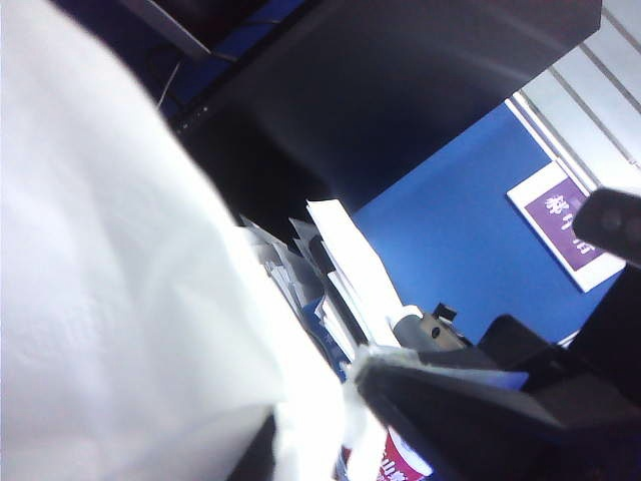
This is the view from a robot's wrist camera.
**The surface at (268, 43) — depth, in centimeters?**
39.4 centimeters.

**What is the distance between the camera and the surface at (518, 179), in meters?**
0.653 meters.

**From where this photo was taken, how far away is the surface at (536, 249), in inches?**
25.3 inches.

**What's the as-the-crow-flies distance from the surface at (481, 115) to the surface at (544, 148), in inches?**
4.3 inches.

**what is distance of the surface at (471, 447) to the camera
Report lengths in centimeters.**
13.5 centimeters.

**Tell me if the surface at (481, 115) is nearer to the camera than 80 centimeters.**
Yes.

